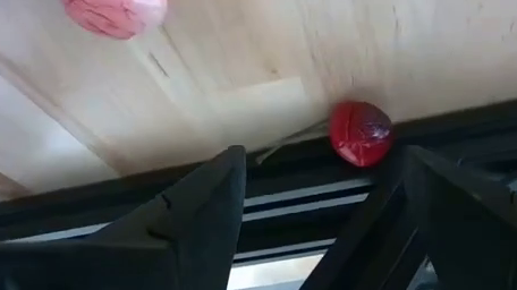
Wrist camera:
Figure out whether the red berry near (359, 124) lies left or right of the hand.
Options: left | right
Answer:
right
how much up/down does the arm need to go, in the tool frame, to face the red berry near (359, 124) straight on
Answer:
0.3 centimetres up
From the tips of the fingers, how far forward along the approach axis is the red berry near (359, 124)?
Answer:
2.0 centimetres
